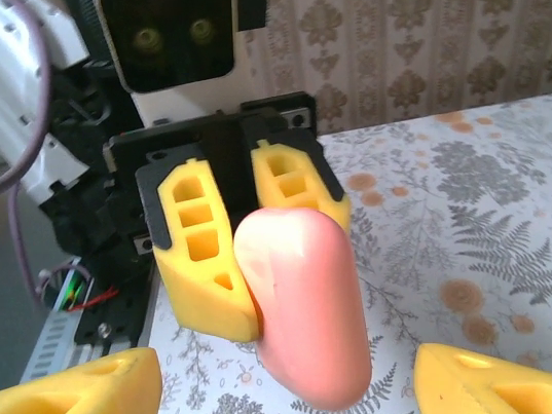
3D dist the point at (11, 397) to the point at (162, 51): 111 mm.
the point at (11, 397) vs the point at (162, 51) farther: The point at (162, 51).
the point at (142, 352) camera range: 87 mm.
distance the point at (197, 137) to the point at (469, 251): 369 mm.
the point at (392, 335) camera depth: 374 mm.
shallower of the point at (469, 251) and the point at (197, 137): The point at (197, 137).
